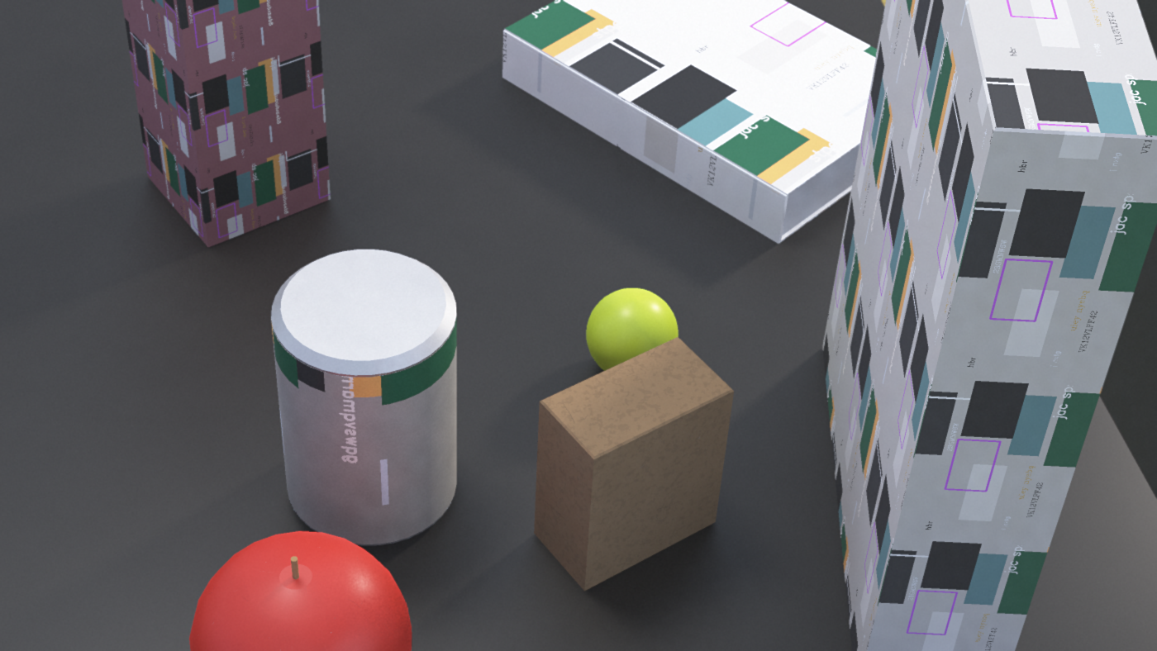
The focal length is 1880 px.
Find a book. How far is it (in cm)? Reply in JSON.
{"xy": [708, 96], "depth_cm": 99.5}
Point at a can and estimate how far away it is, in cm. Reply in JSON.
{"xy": [367, 394], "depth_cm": 73.4}
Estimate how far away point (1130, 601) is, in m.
0.798
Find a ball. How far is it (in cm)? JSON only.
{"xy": [628, 326], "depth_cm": 85.3}
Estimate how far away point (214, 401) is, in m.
0.860
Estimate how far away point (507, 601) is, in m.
0.783
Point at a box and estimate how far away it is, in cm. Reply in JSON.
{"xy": [630, 461], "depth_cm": 74.9}
